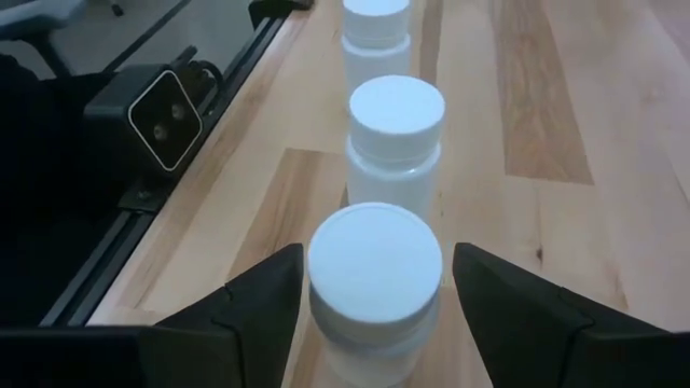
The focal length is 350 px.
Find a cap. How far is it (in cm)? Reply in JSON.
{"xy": [396, 102], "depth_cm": 12.9}
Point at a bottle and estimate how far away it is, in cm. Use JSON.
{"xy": [374, 265], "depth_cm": 8.9}
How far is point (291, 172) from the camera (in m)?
0.205
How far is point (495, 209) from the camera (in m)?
0.183
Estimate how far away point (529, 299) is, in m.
0.069
